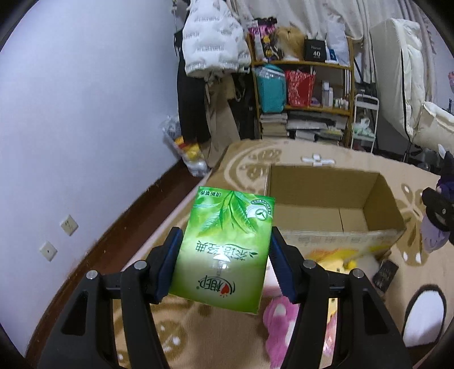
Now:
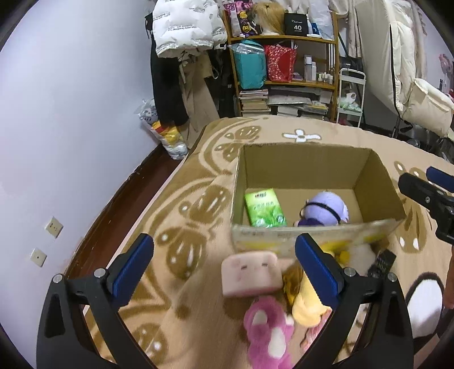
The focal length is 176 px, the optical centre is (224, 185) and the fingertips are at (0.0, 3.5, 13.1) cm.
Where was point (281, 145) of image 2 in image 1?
[302, 168]
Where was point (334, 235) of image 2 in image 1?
[342, 243]
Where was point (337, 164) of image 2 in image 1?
[348, 185]
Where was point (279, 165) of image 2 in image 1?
[300, 184]
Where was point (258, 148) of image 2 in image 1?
[283, 169]
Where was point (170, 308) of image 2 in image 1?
[192, 307]
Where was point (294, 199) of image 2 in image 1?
[311, 216]
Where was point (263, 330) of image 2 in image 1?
[282, 321]
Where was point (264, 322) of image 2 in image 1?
[283, 313]
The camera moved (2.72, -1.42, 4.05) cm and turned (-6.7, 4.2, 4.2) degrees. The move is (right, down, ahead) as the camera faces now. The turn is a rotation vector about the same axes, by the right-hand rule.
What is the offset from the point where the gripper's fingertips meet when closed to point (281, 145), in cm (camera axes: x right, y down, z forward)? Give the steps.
In image 1: (302, 168)
Lens distortion: small
Without the rotation = (302, 168) rotated by (6.7, -4.2, -4.2) degrees = (286, 143)
Shift in x = 286 - 281 = 5 px, too small to triangulate
Estimated depth ≈ 25.5 cm
Right of the camera ≈ 8.8 cm
Down from the camera ≈ -6.1 cm
From the fingertips = (right, down, depth) - fingertips = (8.8, -6.1, 25.5) - (0.0, 3.5, 13.1) = (8.8, -9.6, 12.4) cm
Would closing now pinch that exact spot? no
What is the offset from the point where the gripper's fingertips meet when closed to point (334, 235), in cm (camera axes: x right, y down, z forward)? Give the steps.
In image 1: (342, 243)
Lens distortion: too large to triangulate
Estimated depth ≈ 16.6 cm
Right of the camera ≈ 12.6 cm
Down from the camera ≈ 5.8 cm
From the fingertips = (right, down, depth) - fingertips = (12.6, 5.8, 16.6) - (0.0, 3.5, 13.1) = (12.6, 2.3, 3.5) cm
Would closing now pinch that exact spot? no
